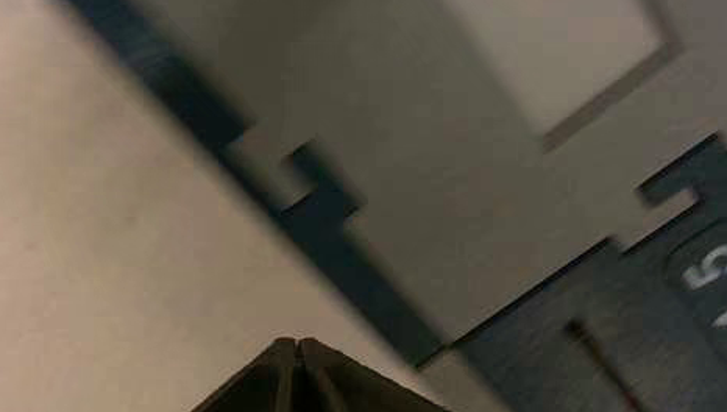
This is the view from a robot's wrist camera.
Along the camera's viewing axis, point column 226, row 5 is 18.4 centimetres out.
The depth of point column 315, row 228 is 21.6 centimetres.
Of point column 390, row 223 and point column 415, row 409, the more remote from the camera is point column 390, row 223.
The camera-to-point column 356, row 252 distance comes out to 22.0 centimetres.
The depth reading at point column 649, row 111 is 21.3 centimetres.
